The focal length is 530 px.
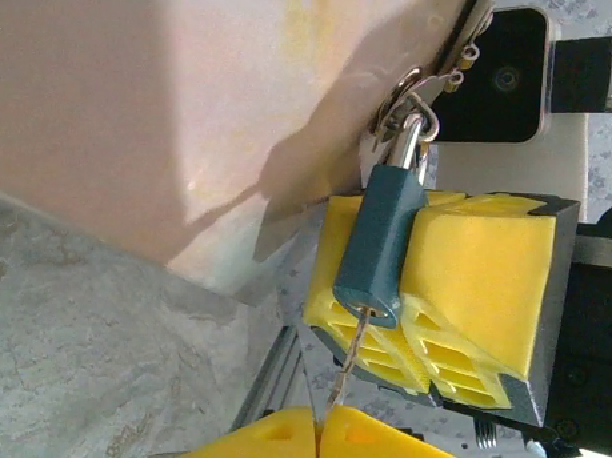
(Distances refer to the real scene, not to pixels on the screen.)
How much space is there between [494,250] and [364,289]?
0.095 ft

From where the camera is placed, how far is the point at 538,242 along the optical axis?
0.105 metres

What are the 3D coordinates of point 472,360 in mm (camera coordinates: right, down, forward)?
(34, 27, 106)

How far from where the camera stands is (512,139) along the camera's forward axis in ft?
0.549

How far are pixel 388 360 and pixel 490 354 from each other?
0.036 metres

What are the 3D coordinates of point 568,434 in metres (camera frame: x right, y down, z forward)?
(0.071, 0.056, 0.139)

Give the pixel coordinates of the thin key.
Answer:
(354, 358)

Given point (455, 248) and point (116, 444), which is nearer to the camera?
point (455, 248)

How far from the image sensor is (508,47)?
0.532 feet

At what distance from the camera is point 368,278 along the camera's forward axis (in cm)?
9.3

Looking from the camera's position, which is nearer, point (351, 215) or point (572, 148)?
point (351, 215)

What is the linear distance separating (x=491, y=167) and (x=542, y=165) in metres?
0.016

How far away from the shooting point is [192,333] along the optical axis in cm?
40.7

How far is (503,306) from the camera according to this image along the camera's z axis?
0.102 metres

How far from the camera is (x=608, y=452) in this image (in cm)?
13.4

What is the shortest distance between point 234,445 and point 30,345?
0.195 metres

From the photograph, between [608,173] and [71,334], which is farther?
[608,173]

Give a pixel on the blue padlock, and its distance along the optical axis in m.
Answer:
(382,242), 0.095 m

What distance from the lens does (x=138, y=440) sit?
303 millimetres
